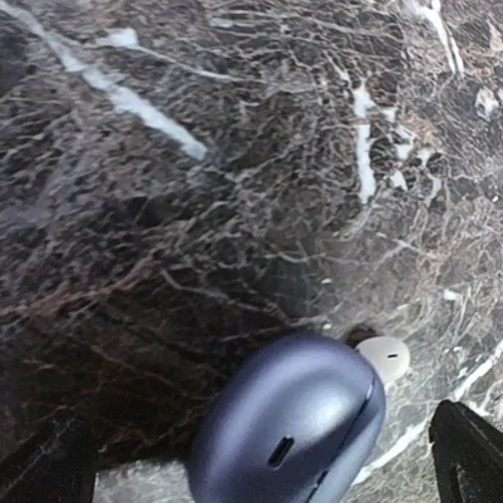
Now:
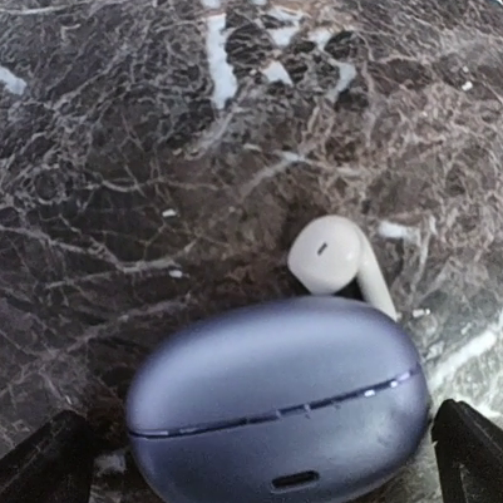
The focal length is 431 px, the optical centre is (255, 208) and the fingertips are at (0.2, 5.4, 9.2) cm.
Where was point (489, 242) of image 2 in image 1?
[495, 303]
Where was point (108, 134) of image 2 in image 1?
[284, 213]
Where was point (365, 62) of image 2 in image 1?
[446, 178]
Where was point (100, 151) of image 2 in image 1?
[278, 226]
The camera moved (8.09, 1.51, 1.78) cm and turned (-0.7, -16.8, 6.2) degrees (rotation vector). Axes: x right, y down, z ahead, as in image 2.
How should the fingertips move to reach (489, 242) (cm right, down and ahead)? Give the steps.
Same point in image 1: (495, 303)
Lens distortion: too large to triangulate
Estimated depth ≈ 10.3 cm
Right of the camera ≈ 6.2 cm
Down from the camera ≈ 0.9 cm
Offset = (right, down, depth) − fingertips = (6.2, 0.9, 10.3) − (0.2, 5.4, 9.2) = (6.0, -4.5, 1.1) cm
Is that point where the fingertips would close? no
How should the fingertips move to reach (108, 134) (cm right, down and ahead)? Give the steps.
Same point in image 1: (284, 213)
Lens distortion: small
With the camera's turn undone = (284, 213) rotated by (0.7, 16.8, -6.2) degrees = (417, 197)
Disparity in x = 417 − 108 = 309 px
Pixels from centre = 417 − 255 = 162 px
Depth = (focal length × move right − pixels from centre × move ahead) / disparity = (431 × 8.09 − 162 × 1.78) / 309 = (3486.79 − 288.36) / 309 = 3198.43 / 309 = 10.4 cm
Right of the camera ≈ -3.7 cm
Down from the camera ≈ -1.9 cm
Offset = (right, down, depth) − fingertips = (-3.7, -1.9, 10.4) − (0.2, 5.4, 9.2) = (-3.9, -7.3, 1.2) cm
Is that point where the fingertips would close? no
